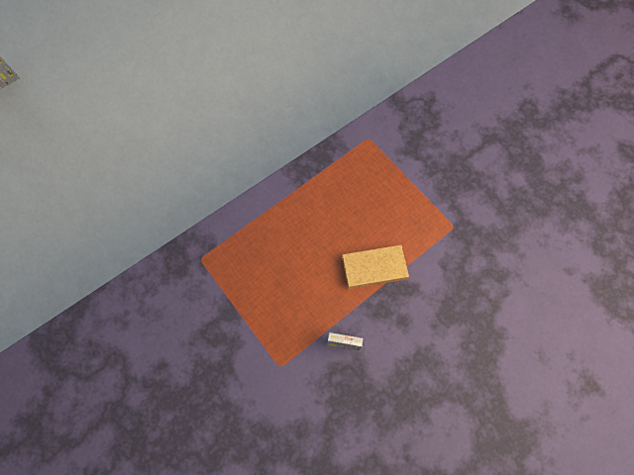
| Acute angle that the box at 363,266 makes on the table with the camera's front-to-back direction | 83 degrees |
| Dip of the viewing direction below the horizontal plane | 71 degrees |
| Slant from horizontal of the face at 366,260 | 0 degrees |
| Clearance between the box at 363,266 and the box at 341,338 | 3.6 inches |
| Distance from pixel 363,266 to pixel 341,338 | 5.9 inches |
